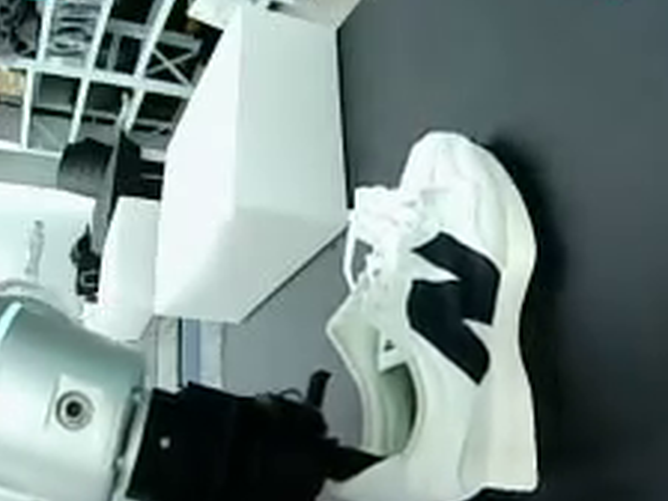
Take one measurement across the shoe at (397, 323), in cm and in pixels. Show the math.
Actual span ≈ 12.8 cm
Edges: (329, 323), (517, 323)
Span in the image = 517 − 329 = 188 px
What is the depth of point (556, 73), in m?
0.444
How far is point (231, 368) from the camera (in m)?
1.011
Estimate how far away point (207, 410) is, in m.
0.303
